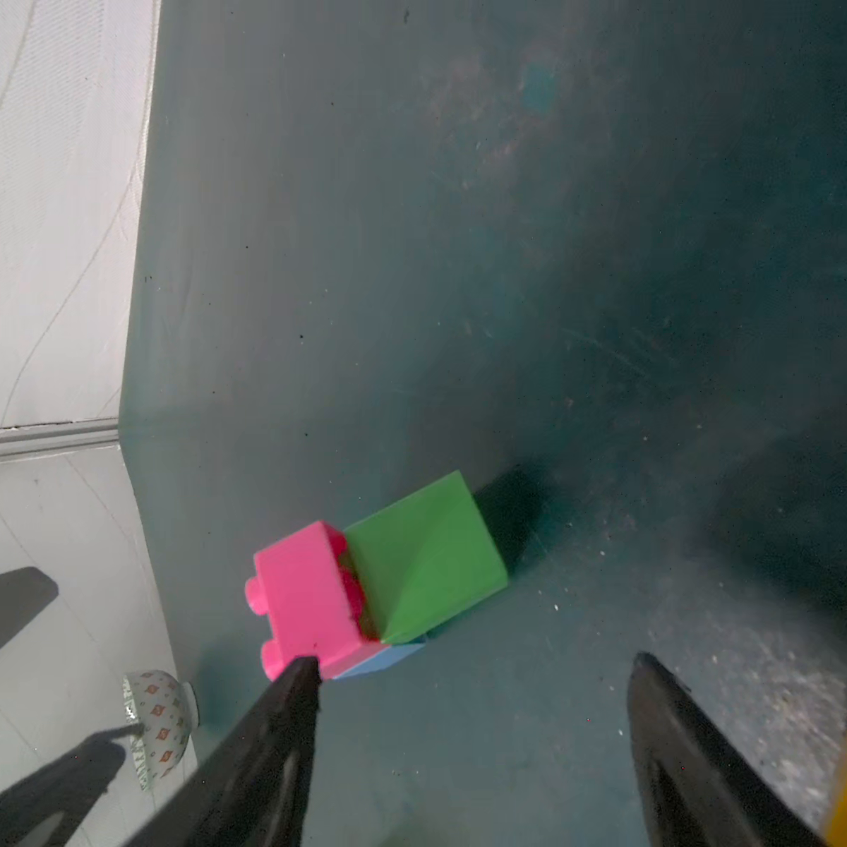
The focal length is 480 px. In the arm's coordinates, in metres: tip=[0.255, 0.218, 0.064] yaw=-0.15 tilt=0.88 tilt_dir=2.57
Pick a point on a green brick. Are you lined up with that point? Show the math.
Green brick: at (422, 551)
Where the gripper would land, going straight down: (613, 589)
Error right in the picture ~ -0.039 m
Error up in the picture ~ 0.008 m
Picture right, in the arm's axes = (cos(yaw), sin(yaw)) = (cos(-0.15), sin(-0.15)) = (0.989, -0.149)
Picture up, in the arm's axes = (-sin(yaw), cos(yaw)) = (0.149, 0.989)
Move = error right * picture right + error up * picture up = -0.039 * (0.989, -0.149) + 0.008 * (0.149, 0.989) = (-0.037, 0.014) m
New position = tip + move = (0.255, 0.218) + (-0.037, 0.014) = (0.218, 0.232) m
Length of the move = sqrt((-0.037)**2 + 0.014**2) = 0.040 m
Lined up (within 0.02 m)? 0.040 >= 0.02, so no
